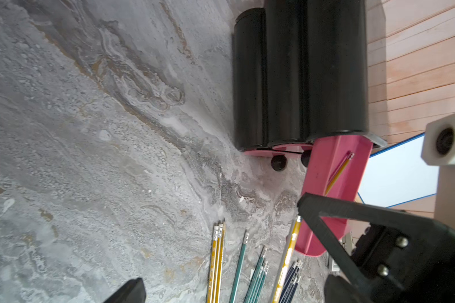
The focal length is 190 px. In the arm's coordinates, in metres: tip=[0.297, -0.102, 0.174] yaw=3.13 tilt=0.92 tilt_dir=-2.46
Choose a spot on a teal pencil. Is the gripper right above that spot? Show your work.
Teal pencil: at (246, 236)
Where the gripper would land: (127, 233)
Gap right in the picture ≈ 0.186 m
Gap up in the picture ≈ -0.034 m
Picture right, in the arm's axes = (cos(yaw), sin(yaw)) = (cos(3.13), sin(3.13)) = (-1.000, 0.012)
Picture up, in the arm's axes = (-sin(yaw), cos(yaw)) = (-0.012, -1.000)
Move = gap right * picture right + gap up * picture up = 0.186 * (-1.000, 0.012) + (-0.034) * (-0.012, -1.000) = (-0.186, 0.036) m
New position = tip + move = (0.297, -0.102) + (-0.186, 0.036) = (0.111, -0.066) m
Distance to move = sqrt((-0.186)^2 + 0.036^2) = 0.189 m
Lined up (within 0.02 m)? 0.189 >= 0.02, so no
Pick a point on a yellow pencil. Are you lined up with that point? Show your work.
Yellow pencil: at (215, 229)
Where the gripper would land: (127, 233)
Gap right in the picture ≈ 0.118 m
Gap up in the picture ≈ -0.013 m (measured in the arm's xy plane; from this camera angle, the point appears above the landing spot)
Picture right, in the arm's axes = (cos(yaw), sin(yaw)) = (cos(3.13), sin(3.13)) = (-1.000, 0.012)
Picture up, in the arm's axes = (-sin(yaw), cos(yaw)) = (-0.012, -1.000)
Move = gap right * picture right + gap up * picture up = 0.118 * (-1.000, 0.012) + (-0.013) * (-0.012, -1.000) = (-0.118, 0.014) m
New position = tip + move = (0.297, -0.102) + (-0.118, 0.014) = (0.179, -0.088) m
Distance to move = sqrt((-0.118)^2 + 0.014^2) = 0.119 m
Lined up (within 0.02 m)? 0.119 >= 0.02, so no
